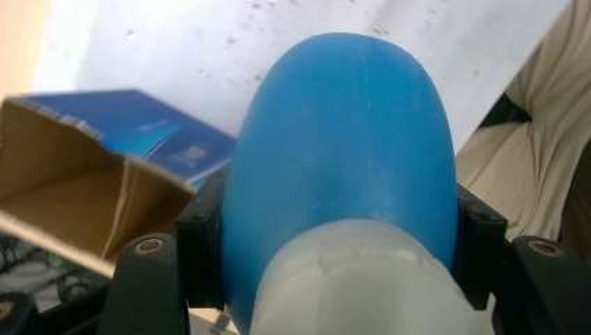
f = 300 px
How far away does the white cap near (356, 279) sit from the point where this was shot in centimeters? Leave out the unit.
5
the depth at the spot at pixel (331, 91) in centimeters? Leave out the unit.
8
Please compute the straight-line distance between the spot at pixel (186, 62) and the white cap near (356, 279). (in centimeters) Leave out the unit.
37
Depth estimate for the spot at pixel (186, 62), please. (in centimeters) Leave out the unit.
36
